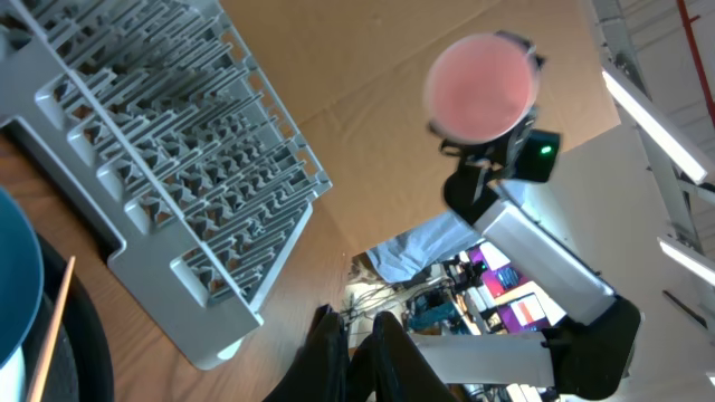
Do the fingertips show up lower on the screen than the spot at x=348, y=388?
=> no
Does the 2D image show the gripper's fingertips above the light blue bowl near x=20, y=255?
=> no
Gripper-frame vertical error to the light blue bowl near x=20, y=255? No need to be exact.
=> down: 3 in
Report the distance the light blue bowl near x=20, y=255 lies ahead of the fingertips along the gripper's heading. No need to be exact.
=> 6 in
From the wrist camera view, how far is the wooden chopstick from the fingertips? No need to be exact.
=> 12 in
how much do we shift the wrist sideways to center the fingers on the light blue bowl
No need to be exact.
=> left: 10 in
